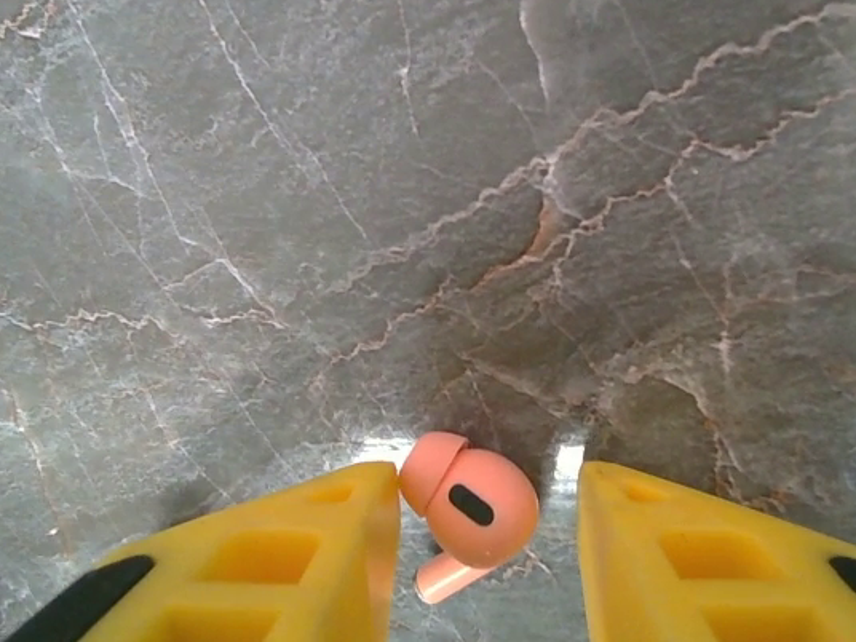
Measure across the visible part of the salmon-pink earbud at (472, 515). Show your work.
True size: about 1.9 cm
Endpoints: (460, 436), (482, 575)
Size in pixels = sqrt((482 - 460)^2 + (575 - 436)^2) = 141 px
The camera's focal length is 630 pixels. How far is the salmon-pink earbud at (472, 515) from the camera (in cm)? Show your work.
Depth = focal length * true size / size in pixels = 630 * 1.9 / 141 = 8.5 cm
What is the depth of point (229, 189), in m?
0.096
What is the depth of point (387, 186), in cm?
8.8
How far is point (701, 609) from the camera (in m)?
0.057
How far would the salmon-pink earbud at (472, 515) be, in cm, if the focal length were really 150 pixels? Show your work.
Depth = focal length * true size / size in pixels = 150 * 1.9 / 141 = 2.0 cm
